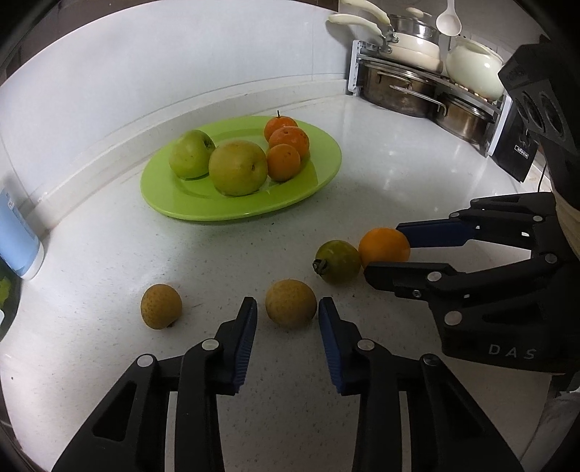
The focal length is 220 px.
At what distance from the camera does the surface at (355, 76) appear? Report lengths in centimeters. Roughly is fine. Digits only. 44
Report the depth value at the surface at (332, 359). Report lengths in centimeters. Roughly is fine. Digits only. 8
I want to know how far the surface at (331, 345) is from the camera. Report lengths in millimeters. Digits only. 86
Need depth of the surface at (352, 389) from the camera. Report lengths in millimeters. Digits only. 65
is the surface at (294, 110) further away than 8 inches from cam Yes
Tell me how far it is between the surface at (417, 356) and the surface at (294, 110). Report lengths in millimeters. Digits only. 433
